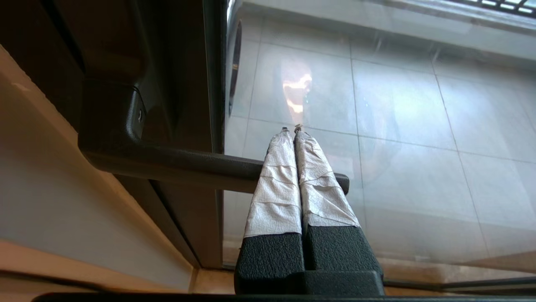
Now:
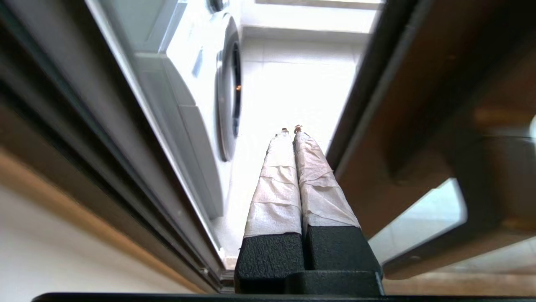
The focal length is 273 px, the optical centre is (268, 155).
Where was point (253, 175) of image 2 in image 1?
hidden
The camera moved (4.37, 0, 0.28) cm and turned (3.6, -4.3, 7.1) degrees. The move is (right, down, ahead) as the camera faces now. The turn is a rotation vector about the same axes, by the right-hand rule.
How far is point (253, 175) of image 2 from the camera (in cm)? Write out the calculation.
In image 1: hidden, so can't triangulate
Estimated depth ≈ 159.3 cm
